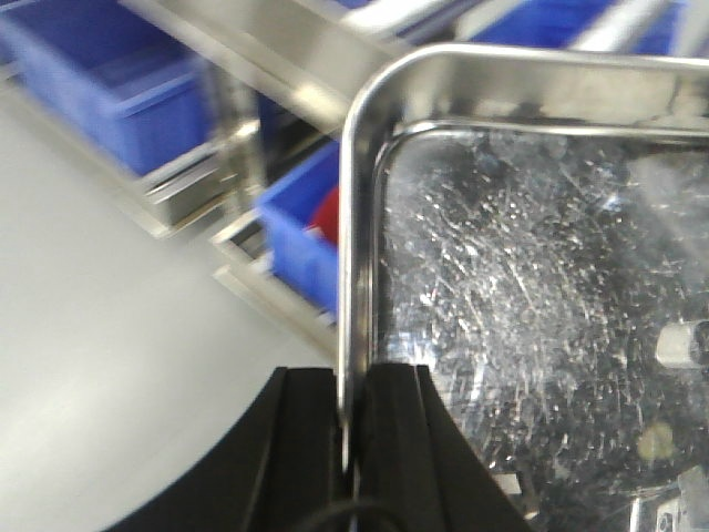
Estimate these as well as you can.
Q: Straight-line distance, the silver tray located at (532,277) to the point at (92,397)? Measure in centimeters. Digits only.
A: 111.5
Q: how far past the point at (284,484) is the silver tray located at (532,277), depth-wise
Measure in centimeters. Digits only.
A: 7.2
Q: Estimate the distance from the camera to the point at (196,375). Measure in centimeters. Digits only.
A: 112.1
Q: Find the distance between the point at (196,375) and the point at (105,282). Measure in centimeters. Digits only.
A: 31.0
